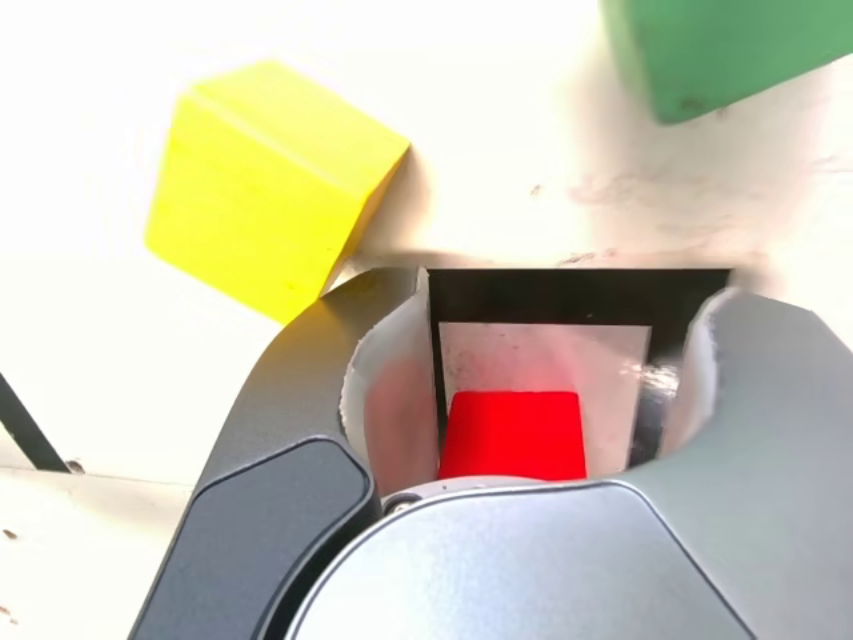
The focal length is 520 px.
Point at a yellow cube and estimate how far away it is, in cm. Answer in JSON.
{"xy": [276, 172], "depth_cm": 10.0}
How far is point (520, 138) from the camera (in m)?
0.127
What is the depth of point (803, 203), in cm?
12.3
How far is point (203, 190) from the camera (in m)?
0.106
